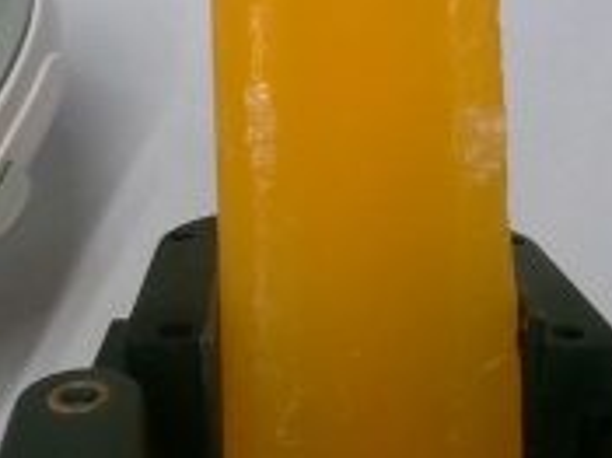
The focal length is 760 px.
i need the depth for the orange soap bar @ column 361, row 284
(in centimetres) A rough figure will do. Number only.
8
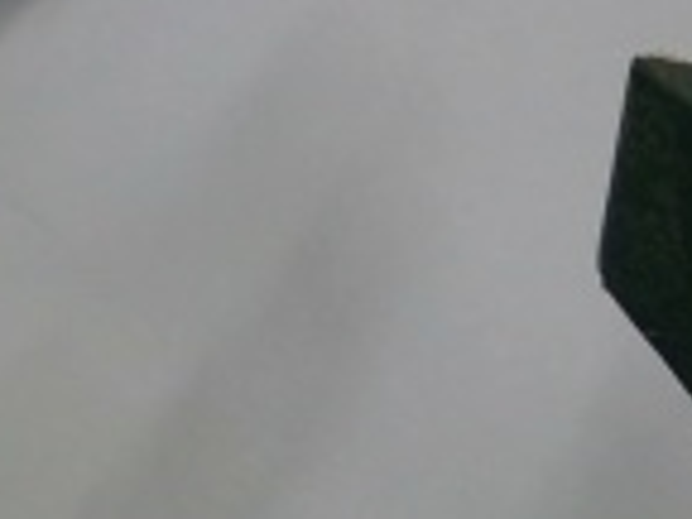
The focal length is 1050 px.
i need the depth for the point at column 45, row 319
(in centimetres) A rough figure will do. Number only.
18
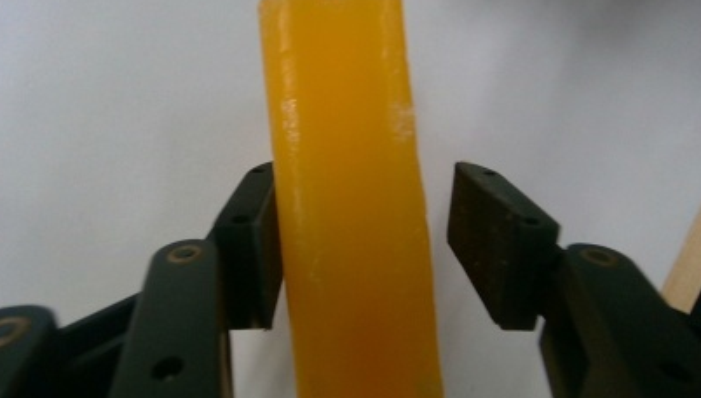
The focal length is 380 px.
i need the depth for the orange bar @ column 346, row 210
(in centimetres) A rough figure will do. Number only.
7
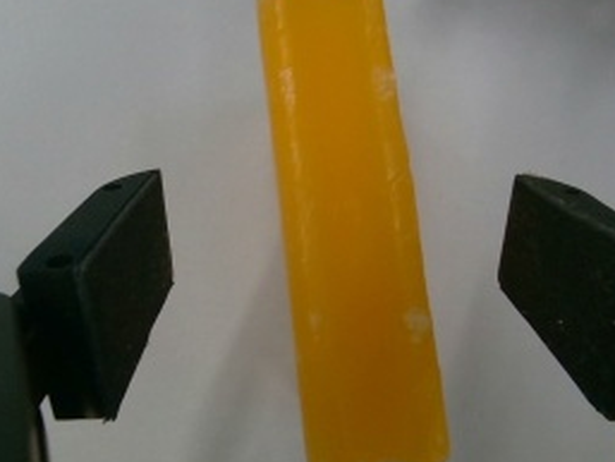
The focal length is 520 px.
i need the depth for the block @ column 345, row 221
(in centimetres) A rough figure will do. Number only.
11
